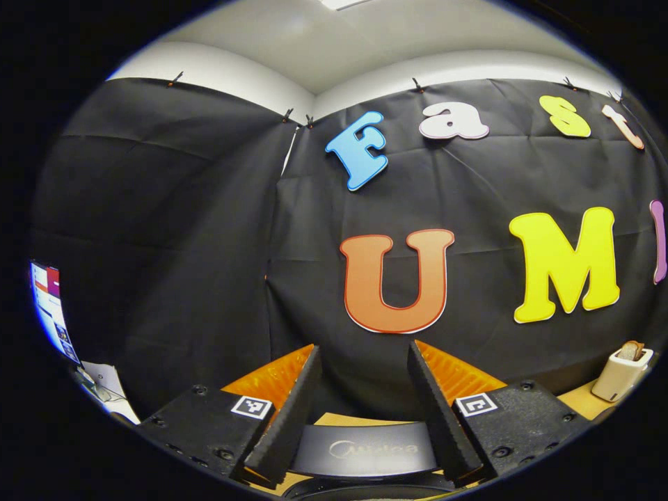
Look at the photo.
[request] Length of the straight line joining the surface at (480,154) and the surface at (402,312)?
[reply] 51.4cm
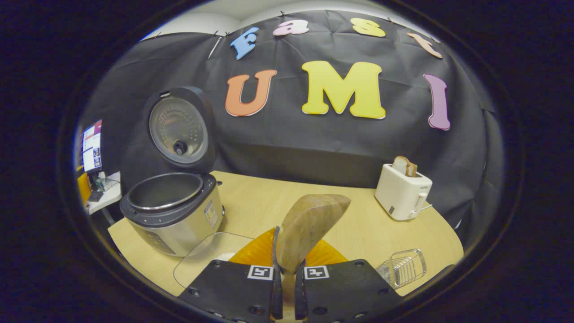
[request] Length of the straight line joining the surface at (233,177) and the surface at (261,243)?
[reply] 69.0cm
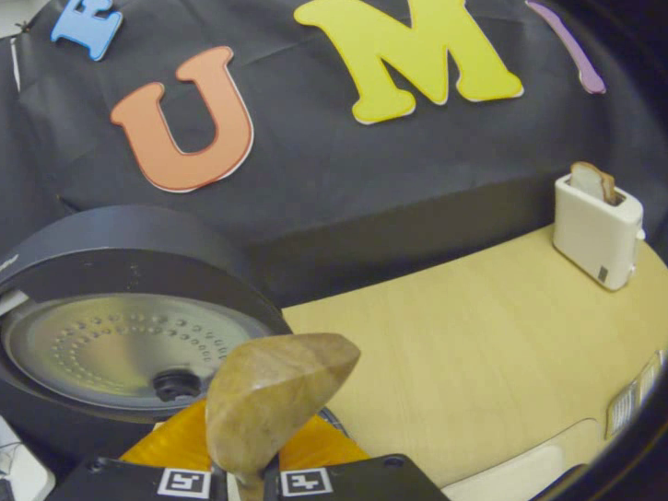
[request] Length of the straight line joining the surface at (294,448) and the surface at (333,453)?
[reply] 1.3cm
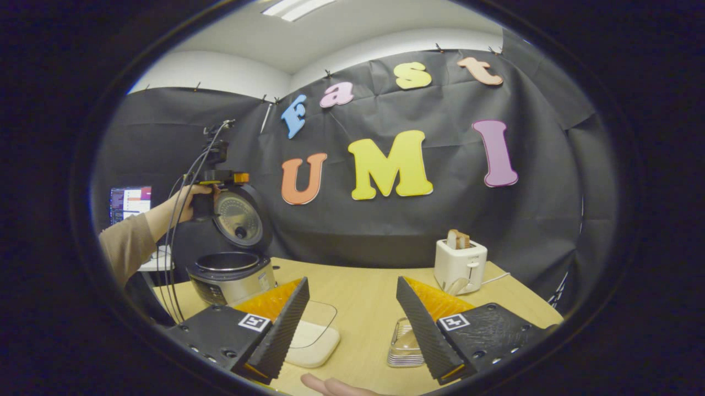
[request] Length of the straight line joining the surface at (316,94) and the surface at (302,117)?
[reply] 24.3cm
